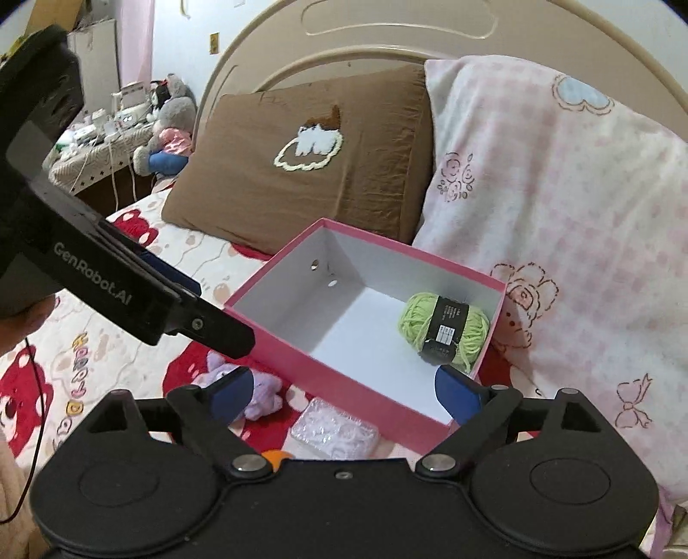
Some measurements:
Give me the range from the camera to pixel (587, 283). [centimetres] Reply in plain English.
Pixel (587, 283) sits about 30.2 cm away.

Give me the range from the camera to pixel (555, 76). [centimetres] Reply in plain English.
Pixel (555, 76) sits about 24.1 cm away.

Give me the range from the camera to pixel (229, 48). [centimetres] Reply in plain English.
Pixel (229, 48) sits about 63.4 cm away.

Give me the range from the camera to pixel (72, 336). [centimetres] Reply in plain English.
Pixel (72, 336) sits about 45.2 cm away.

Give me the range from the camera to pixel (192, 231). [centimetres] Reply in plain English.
Pixel (192, 231) sits about 66.6 cm away.

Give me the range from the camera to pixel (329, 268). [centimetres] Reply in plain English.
Pixel (329, 268) sits about 53.4 cm away.

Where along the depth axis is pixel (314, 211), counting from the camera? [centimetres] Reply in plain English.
About 49.4 cm.

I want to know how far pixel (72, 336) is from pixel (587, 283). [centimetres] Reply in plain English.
Roughly 82.5 cm.

